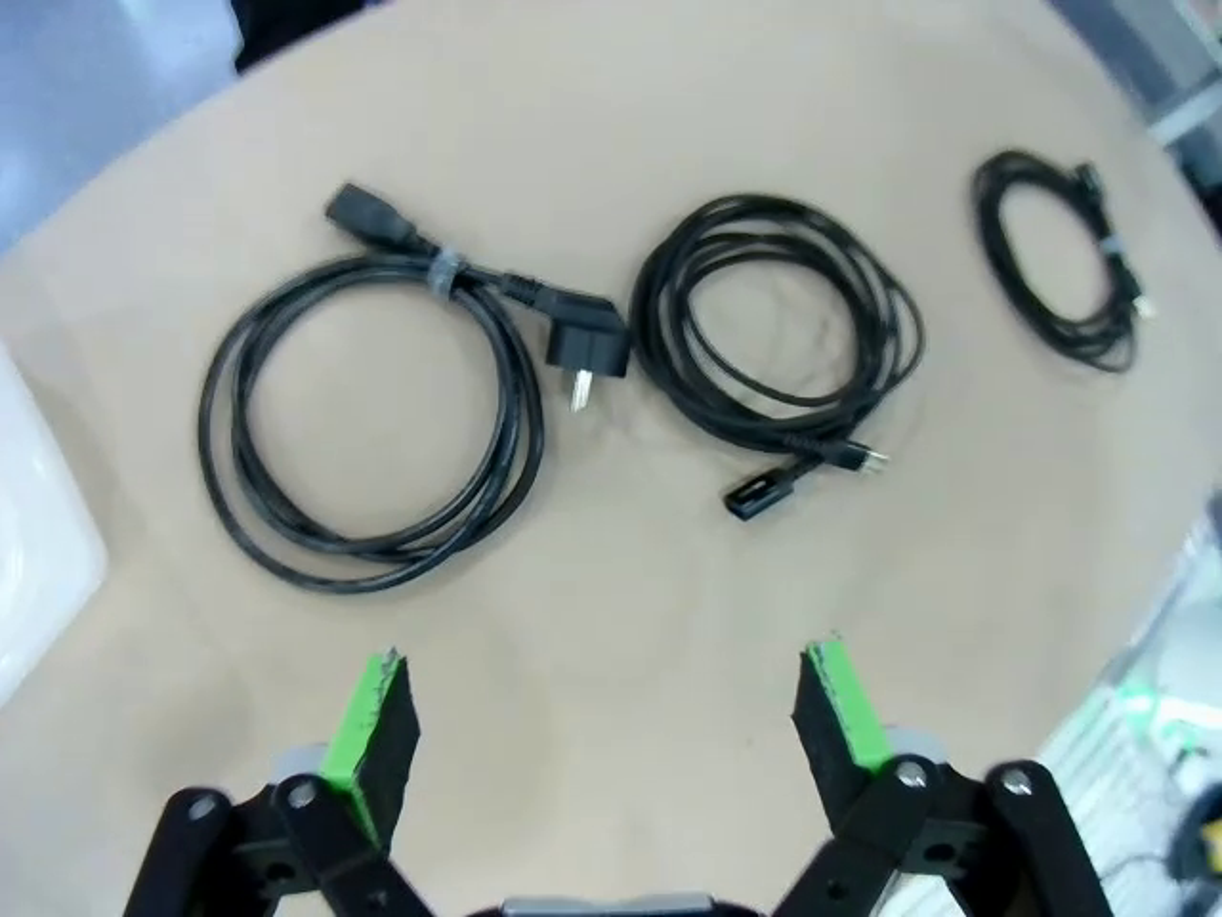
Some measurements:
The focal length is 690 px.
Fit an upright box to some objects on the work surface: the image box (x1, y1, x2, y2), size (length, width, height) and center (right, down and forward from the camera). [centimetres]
1. coiled black power cable: [197, 185, 628, 594]; [18.0, 16.6, 3.0]; [-10.6, -2.7, 29.1] cm
2. coiled black power cable: [630, 195, 924, 520]; [15.9, 15.1, 1.6]; [9.3, -6.6, 33.8] cm

